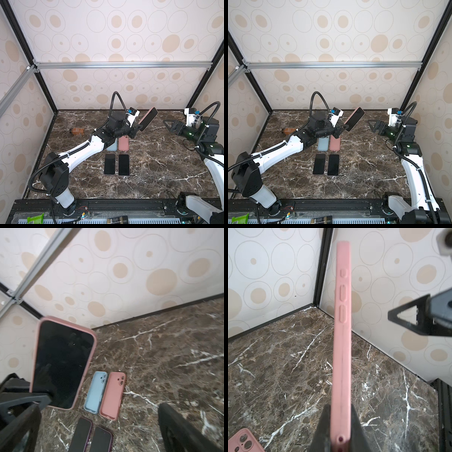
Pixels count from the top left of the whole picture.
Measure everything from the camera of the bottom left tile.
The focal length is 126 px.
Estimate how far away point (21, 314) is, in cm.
83.9
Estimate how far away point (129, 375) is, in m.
0.458
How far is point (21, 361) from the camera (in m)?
0.800
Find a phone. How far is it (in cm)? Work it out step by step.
Position in the image: (61, 363)
Opposite edges: (33, 355), (86, 373)
Apparent size = sqrt((86 - 33)^2 + (373 - 355)^2) = 56 px
Actual size: about 7.4 cm
Distance = focal length * actual size / apparent size = 126 * 7.4 / 56 = 16.7 cm
